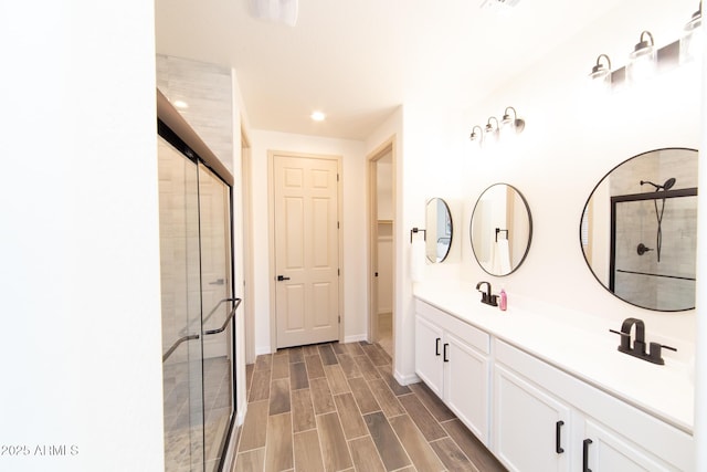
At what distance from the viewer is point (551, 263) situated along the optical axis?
169 centimetres

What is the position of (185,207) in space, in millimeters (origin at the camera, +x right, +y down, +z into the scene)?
(-779, -133, 1175)

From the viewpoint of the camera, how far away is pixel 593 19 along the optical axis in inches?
56.0

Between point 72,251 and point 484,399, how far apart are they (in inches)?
77.2

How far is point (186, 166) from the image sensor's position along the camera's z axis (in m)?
1.13

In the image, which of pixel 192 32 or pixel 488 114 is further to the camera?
pixel 488 114

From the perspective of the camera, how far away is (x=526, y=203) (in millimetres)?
1853

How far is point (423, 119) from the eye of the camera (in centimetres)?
234

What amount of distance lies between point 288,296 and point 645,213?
2.97 m

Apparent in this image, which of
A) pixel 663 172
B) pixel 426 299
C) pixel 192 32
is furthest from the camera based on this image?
pixel 426 299

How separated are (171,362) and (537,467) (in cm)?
177

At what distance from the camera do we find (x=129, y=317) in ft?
1.26

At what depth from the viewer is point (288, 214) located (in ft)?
9.90

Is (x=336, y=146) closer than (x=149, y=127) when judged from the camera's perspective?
No

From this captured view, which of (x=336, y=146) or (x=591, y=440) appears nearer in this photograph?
(x=591, y=440)

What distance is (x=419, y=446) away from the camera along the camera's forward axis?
1.67m

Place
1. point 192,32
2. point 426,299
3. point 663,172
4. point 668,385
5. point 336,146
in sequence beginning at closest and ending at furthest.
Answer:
point 668,385
point 663,172
point 192,32
point 426,299
point 336,146

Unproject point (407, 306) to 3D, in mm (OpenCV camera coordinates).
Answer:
(496, 654, 2350)

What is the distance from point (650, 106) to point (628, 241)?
670 millimetres

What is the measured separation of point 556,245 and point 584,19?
1.30 meters

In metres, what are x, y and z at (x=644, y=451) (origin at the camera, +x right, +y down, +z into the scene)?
(1.02, 0.76, 0.89)

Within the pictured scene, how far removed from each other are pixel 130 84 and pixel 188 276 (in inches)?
39.7

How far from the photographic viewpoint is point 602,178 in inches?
56.3
